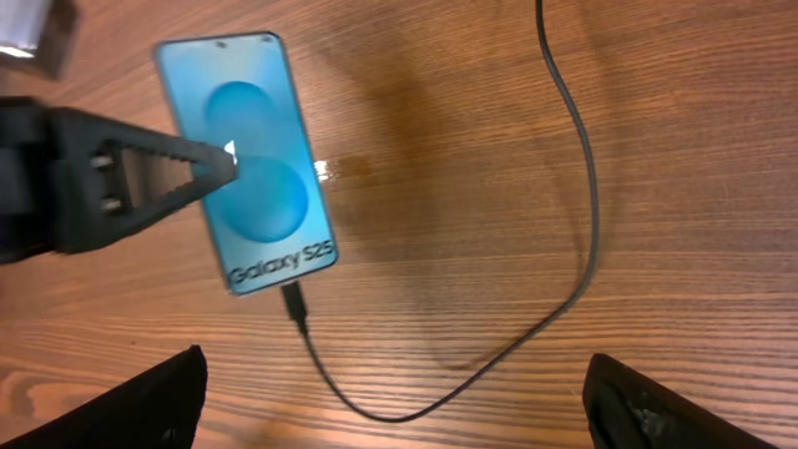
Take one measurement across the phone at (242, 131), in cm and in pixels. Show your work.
Actual size ~ 14.0 cm
Opposite edges: (215, 37), (285, 281)
Apparent size = sqrt((285 - 215)**2 + (281 - 37)**2) = 254 px
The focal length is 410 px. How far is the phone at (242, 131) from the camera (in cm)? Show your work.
Depth = focal length * actual size / apparent size = 410 * 14.0 / 254 = 22.6 cm
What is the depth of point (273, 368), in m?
0.406
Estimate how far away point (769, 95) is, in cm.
23.5
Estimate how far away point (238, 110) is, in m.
0.223
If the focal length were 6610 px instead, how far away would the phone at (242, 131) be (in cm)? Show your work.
Depth = focal length * actual size / apparent size = 6610 * 14.0 / 254 = 364.3 cm
